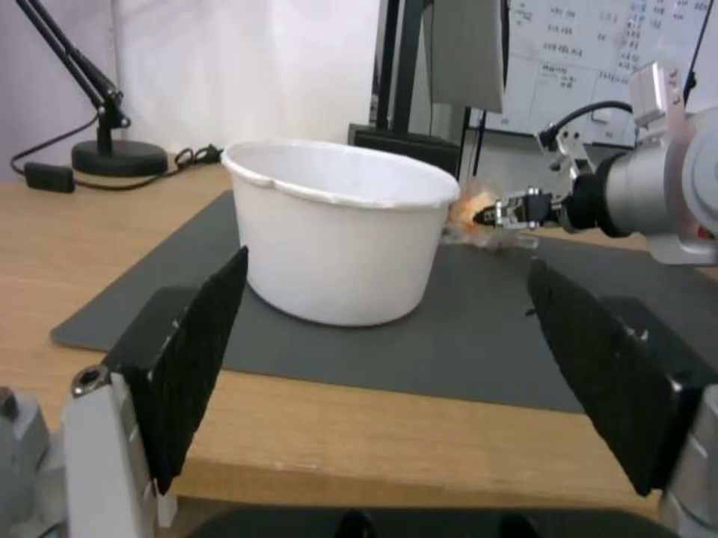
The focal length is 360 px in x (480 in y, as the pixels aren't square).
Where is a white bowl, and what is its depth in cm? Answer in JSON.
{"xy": [340, 223], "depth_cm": 26.3}
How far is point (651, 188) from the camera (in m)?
0.333
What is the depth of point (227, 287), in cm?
11.3
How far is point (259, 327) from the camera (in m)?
0.294
